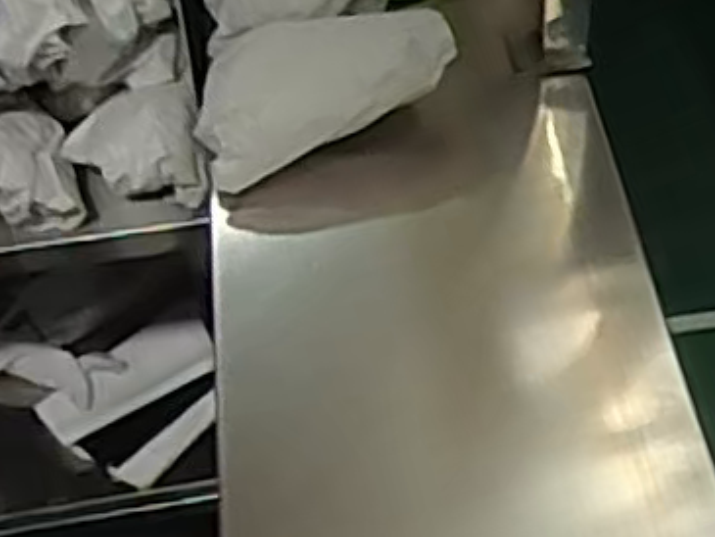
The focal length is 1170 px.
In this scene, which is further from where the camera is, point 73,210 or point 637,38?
point 637,38

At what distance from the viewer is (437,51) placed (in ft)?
2.217

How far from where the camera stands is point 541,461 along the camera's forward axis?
4.400ft

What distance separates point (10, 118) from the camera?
2.451ft

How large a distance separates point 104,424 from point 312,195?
0.433 m

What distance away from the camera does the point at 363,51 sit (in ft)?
2.204

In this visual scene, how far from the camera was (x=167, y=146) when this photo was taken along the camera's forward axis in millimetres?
739

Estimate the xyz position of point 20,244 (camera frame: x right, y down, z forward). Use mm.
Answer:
(-201, -15, 741)

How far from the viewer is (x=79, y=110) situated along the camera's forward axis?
773 millimetres

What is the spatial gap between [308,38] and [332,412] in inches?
30.91

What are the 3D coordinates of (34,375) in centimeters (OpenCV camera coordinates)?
(-28.3, 9.4, 108.2)

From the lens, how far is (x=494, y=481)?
1.367 m

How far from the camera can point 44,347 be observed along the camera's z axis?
1082mm

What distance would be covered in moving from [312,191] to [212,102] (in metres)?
0.085

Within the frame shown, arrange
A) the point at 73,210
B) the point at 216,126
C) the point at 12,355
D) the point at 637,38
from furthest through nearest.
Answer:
the point at 12,355, the point at 637,38, the point at 73,210, the point at 216,126

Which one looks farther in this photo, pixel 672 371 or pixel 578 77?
pixel 672 371

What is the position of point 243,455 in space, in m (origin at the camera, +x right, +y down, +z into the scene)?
(-0.135, 0.227, 1.452)

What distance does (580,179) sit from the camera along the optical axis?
0.842 m

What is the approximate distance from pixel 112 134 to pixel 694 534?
887 mm

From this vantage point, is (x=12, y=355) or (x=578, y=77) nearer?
(x=578, y=77)

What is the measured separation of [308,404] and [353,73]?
79.8 centimetres

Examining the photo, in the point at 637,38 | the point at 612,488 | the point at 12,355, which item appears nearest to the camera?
the point at 637,38

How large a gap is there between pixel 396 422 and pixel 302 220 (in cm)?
73.2
